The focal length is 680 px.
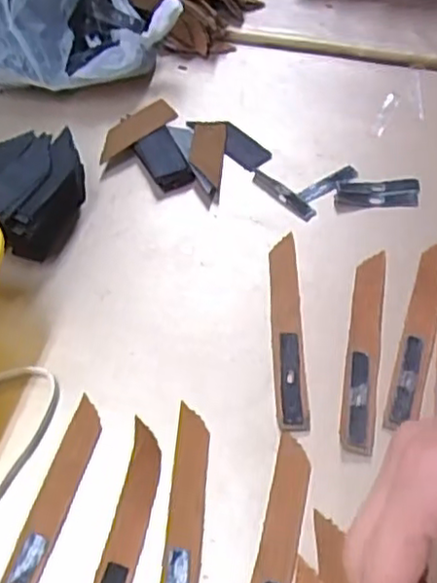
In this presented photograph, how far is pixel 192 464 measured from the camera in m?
0.340

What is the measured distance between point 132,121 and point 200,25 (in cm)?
10.9

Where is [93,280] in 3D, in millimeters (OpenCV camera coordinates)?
(-75, -7, 407)

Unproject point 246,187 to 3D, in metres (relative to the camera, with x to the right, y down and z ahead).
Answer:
(0.019, -0.069, 0.443)

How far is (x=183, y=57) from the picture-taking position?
0.518 metres

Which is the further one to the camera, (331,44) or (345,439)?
(331,44)

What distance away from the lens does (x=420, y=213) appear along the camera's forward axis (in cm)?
42.6

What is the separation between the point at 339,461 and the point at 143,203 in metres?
0.203

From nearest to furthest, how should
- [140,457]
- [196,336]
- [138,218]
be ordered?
1. [140,457]
2. [196,336]
3. [138,218]

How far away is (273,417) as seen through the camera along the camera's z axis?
0.352m

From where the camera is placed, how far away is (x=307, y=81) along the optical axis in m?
0.504

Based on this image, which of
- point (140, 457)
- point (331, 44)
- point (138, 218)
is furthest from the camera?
point (331, 44)

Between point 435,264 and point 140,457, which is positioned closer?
point 140,457

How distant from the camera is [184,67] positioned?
51.6cm

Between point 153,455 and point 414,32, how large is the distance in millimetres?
392

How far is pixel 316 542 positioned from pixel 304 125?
0.277 m

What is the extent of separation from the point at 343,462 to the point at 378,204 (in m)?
0.172

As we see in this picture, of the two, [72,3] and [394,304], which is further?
[72,3]

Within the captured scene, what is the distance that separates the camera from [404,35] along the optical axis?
0.528m

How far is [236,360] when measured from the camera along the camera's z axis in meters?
0.376

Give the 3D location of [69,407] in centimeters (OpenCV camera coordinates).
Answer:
(-7.8, 6.1, 36.0)

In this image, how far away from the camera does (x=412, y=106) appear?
0.482 metres

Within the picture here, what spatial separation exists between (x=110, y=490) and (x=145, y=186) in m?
0.201
